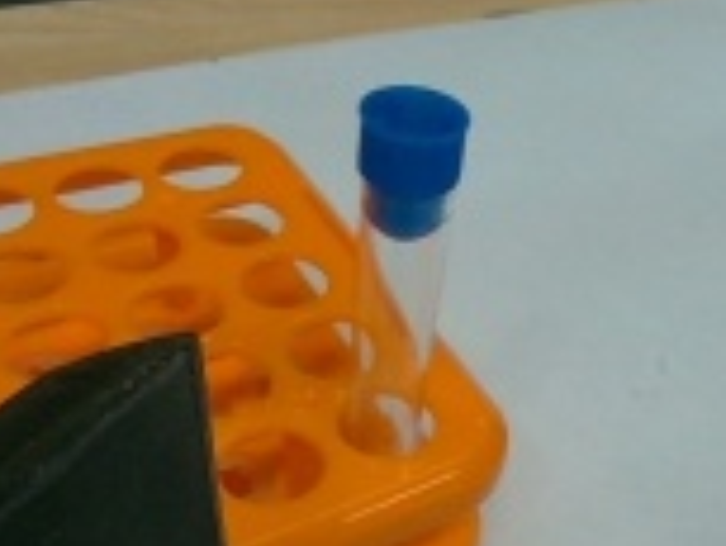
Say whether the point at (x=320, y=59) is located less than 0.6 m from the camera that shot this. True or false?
True
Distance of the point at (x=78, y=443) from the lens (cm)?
Somewhere near 7.5 cm.
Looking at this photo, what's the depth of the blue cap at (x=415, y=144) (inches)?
Roughly 6.0 in from the viewpoint.
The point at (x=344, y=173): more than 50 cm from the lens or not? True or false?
False
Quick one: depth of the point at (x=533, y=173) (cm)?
Maybe 35.0 cm.
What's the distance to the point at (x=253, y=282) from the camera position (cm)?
Somewhere near 22.8 cm.
